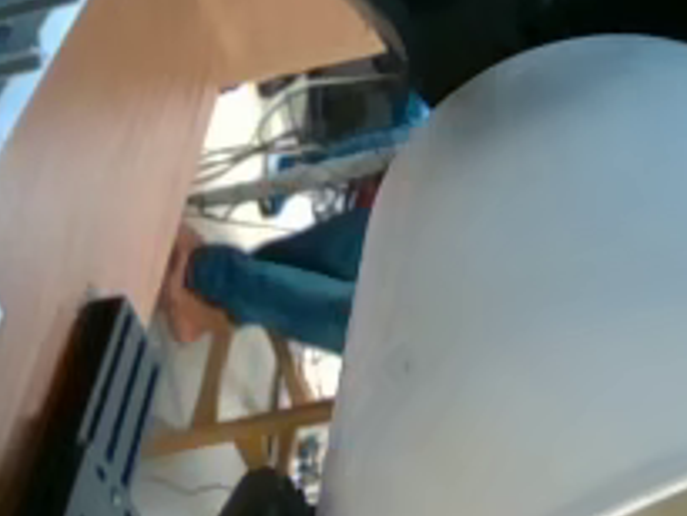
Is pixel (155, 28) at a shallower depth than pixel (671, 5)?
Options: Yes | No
No
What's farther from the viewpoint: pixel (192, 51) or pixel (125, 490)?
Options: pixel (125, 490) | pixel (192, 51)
pixel (192, 51)
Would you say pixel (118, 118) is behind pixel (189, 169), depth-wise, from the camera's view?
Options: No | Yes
No
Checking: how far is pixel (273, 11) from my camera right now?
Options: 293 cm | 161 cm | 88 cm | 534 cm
88 cm
